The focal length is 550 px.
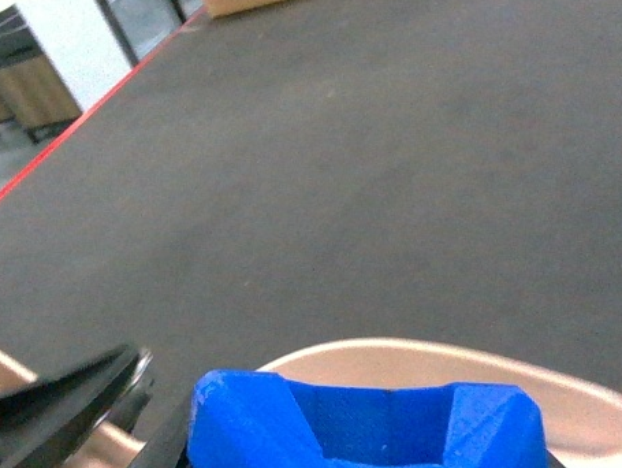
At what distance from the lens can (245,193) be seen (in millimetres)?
737

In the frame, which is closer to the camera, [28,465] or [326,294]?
[28,465]

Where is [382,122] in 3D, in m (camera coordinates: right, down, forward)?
(0.096, -0.152, 0.758)

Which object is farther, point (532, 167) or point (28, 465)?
point (532, 167)

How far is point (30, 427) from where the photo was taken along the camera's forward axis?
0.204 meters

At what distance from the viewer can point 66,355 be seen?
0.596 m

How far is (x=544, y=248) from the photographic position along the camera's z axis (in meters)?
0.500

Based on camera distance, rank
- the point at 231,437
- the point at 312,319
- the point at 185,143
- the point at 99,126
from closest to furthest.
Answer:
1. the point at 231,437
2. the point at 312,319
3. the point at 185,143
4. the point at 99,126

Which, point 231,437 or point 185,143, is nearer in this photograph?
point 231,437

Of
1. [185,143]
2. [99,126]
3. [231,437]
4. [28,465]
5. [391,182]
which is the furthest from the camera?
[99,126]

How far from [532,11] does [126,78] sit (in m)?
0.856

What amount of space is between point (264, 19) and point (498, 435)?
1.365 meters

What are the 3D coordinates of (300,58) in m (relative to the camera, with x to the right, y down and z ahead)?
(-0.021, -0.330, 1.040)

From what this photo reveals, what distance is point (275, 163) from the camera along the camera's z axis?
772 mm

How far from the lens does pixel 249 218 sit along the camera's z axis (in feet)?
2.263

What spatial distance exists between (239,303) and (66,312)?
9.47 inches

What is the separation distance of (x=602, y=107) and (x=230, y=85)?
0.660 metres

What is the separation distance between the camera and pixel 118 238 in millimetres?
762

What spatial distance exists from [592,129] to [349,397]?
615mm

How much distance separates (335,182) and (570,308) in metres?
0.325

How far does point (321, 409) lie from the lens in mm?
80

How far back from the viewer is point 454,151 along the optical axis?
654 mm

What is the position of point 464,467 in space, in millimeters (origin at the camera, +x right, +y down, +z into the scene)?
(19, 29, 67)
